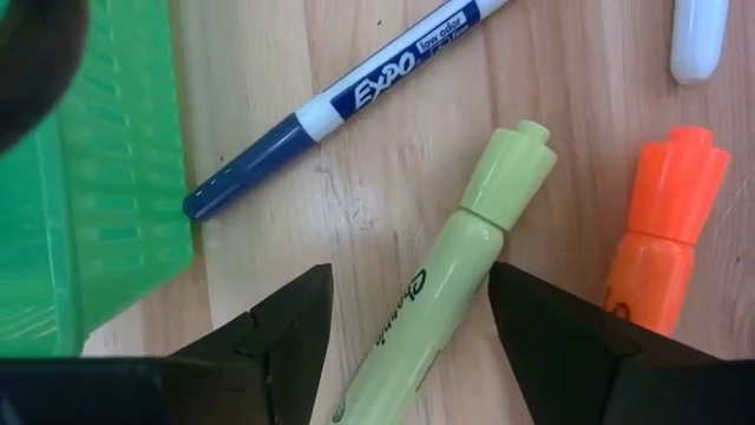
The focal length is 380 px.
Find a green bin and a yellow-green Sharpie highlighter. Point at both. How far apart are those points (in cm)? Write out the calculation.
Green bin: pixel (96, 229), depth ≈ 8.1 cm
Yellow-green Sharpie highlighter: pixel (517, 161), depth ≈ 9.6 cm
Offset across the image ≈ 9.6 cm
Depth offset = 9.6 - 8.1 = 1.5 cm
Straight-line distance = √(offset across the image² + depth offset²) = √(9.6² + 1.5²) = 9.7 cm
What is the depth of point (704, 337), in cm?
10.5
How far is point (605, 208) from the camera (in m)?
0.11
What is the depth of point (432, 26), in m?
0.11
